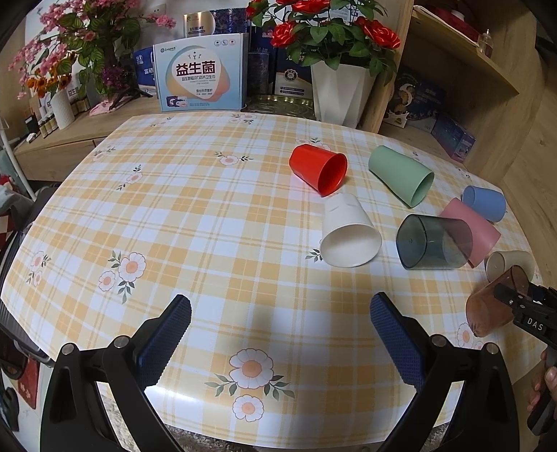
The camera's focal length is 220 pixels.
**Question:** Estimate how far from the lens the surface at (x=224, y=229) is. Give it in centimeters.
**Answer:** Maybe 25.9 cm.

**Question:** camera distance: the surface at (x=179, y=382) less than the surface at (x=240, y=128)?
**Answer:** yep

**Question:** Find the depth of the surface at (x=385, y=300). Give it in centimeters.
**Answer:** Roughly 9.7 cm.

